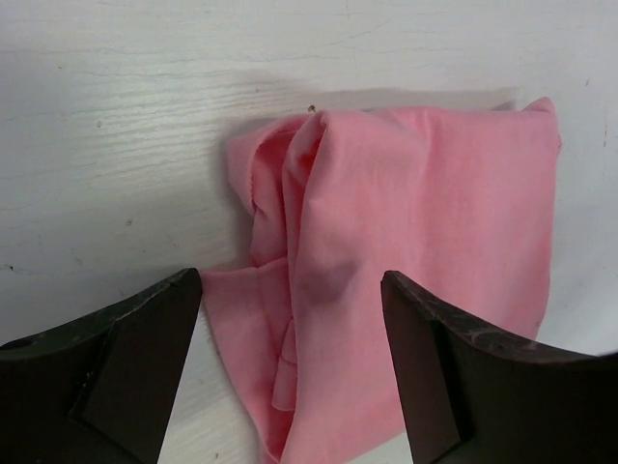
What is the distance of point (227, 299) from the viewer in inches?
6.19

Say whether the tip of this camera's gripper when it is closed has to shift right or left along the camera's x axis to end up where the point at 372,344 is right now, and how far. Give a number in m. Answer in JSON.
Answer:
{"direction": "right", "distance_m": 0.037}

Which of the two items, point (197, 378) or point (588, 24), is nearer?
point (197, 378)

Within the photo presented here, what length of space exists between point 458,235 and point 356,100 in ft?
0.281

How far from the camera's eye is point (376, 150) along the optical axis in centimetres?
14.7

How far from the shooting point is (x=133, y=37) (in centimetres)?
12.3

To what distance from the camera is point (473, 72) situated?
218 millimetres

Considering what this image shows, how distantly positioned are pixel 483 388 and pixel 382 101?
15.2 cm

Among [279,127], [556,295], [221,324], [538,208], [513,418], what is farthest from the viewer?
[556,295]

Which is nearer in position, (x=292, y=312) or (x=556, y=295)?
(x=292, y=312)

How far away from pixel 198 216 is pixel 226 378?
7.6cm

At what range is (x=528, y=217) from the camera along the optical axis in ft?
0.749

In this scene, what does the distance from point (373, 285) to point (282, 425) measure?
0.076 m

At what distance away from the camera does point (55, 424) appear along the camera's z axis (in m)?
0.067

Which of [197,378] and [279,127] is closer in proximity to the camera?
[279,127]

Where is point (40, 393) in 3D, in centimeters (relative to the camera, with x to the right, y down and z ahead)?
(-4.3, 2.6, 6.2)

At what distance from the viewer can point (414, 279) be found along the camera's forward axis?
0.189 meters

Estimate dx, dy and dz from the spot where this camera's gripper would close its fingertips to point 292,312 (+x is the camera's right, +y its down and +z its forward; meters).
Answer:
(0.001, 0.016, 0.012)

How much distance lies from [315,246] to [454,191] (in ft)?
0.286

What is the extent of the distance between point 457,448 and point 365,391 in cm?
10.3

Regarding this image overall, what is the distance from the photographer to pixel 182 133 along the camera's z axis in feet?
0.453

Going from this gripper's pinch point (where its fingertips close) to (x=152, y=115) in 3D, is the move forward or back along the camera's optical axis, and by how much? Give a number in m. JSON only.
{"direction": "back", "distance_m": 0.018}

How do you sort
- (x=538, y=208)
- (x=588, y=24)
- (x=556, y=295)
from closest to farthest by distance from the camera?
(x=538, y=208)
(x=588, y=24)
(x=556, y=295)

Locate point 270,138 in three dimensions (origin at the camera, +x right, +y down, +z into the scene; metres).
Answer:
(-0.011, -0.036, 0.141)

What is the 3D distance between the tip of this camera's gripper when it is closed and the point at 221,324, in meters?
0.036

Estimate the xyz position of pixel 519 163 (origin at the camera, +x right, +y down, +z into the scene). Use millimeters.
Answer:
(123, -40, 211)

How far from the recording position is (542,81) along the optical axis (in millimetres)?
259
